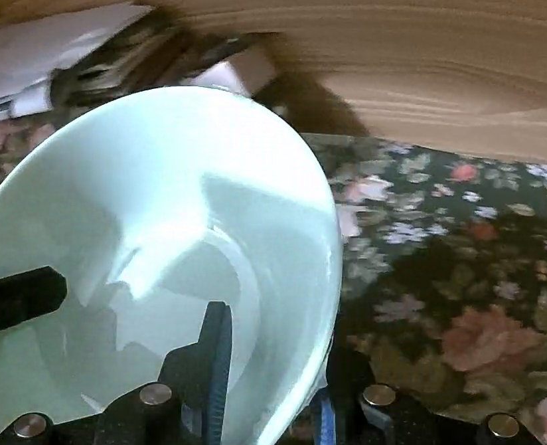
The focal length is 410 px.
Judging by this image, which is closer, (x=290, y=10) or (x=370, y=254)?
(x=370, y=254)

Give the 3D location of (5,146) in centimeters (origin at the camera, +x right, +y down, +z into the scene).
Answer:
(-24.0, -6.8, 30.7)

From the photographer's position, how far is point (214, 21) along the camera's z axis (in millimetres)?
329

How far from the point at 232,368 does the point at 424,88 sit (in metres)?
0.273

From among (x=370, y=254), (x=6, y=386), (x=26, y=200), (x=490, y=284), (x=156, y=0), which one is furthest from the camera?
(x=156, y=0)

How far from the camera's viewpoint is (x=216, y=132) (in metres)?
0.141

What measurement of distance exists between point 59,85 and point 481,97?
32.8cm

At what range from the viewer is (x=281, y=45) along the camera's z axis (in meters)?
0.326

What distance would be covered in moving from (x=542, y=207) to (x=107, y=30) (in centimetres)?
37.2

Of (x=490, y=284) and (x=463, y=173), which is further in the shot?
(x=463, y=173)

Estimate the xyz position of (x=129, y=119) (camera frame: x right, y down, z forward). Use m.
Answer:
(-0.056, -0.040, 0.150)

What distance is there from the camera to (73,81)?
280 mm

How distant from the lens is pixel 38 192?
153 millimetres

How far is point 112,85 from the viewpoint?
0.277 meters

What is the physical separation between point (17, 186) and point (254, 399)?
0.126 meters

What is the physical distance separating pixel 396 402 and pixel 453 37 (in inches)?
10.97

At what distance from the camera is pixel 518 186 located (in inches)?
11.40

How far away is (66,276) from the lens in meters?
0.160

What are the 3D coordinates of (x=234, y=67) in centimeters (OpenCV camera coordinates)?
(-2.8, -11.4, 28.5)

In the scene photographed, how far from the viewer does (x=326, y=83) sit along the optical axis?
33.9 cm

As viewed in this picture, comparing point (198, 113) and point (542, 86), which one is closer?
point (198, 113)

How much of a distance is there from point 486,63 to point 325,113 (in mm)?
152

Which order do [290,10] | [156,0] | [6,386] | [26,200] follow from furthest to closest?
[156,0] > [290,10] > [26,200] > [6,386]
